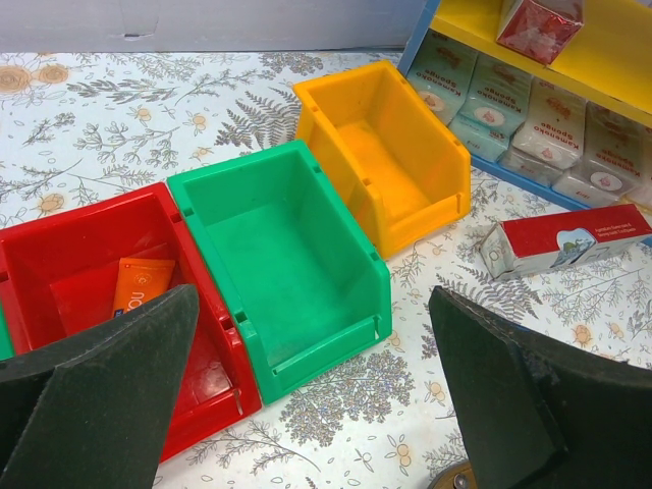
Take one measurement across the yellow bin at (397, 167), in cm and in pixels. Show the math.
True size ≈ 18.4 cm
Opposite edges: (332, 75), (441, 226)
Apparent size = sqrt((441 - 332)^2 + (226 - 75)^2) = 186 px
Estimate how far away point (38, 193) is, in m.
0.360
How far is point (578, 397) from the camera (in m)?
0.066
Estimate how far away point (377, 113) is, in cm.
45.7
